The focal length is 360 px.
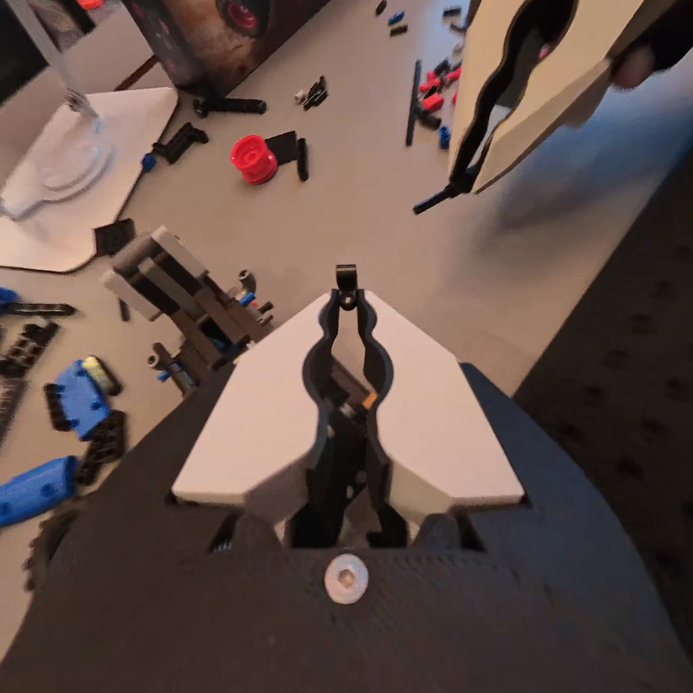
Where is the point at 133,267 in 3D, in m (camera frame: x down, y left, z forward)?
(-0.040, 0.107, 0.178)

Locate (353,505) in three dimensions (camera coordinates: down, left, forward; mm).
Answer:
(82, -4, 187)

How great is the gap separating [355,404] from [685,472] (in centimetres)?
13.4

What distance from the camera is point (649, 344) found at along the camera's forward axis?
0.162 meters

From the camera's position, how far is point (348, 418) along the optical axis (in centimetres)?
15.5

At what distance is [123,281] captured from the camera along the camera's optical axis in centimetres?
17.3

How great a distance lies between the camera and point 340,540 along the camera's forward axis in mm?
182

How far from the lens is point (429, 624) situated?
4.6cm

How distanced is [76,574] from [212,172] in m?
0.323

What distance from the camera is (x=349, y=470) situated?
0.156 meters

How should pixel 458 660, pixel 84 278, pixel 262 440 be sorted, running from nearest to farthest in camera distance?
pixel 458 660
pixel 262 440
pixel 84 278

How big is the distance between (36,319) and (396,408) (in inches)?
12.86

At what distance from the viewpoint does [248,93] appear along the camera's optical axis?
337mm

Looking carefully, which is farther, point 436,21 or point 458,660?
point 436,21

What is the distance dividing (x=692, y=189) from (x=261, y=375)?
24.4 centimetres

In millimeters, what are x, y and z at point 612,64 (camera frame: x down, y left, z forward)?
(-107, -101, 130)

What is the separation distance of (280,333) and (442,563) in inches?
2.87

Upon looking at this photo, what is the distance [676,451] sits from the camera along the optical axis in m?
0.145

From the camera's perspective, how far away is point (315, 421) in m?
0.078

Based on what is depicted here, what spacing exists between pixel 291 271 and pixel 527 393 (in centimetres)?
16.7

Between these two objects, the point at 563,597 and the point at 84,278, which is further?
the point at 84,278

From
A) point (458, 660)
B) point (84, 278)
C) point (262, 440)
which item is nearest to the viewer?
point (458, 660)

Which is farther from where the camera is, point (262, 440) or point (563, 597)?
point (262, 440)
